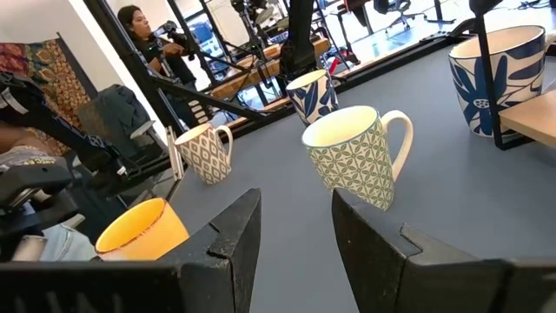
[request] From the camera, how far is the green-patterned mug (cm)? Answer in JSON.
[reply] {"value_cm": 27.1}
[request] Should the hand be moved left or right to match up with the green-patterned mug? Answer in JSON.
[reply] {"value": "right"}
